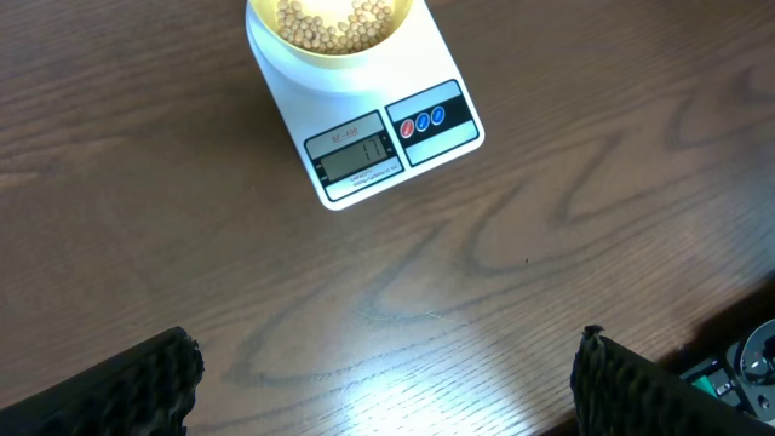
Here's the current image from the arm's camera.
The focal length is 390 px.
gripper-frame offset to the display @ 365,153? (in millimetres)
21 millimetres left / 22 millimetres down / 243 millimetres forward

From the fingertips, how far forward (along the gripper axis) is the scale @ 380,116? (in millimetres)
258 millimetres

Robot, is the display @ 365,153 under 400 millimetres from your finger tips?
yep

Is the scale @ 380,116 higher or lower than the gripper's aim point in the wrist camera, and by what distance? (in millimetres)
5 millimetres up

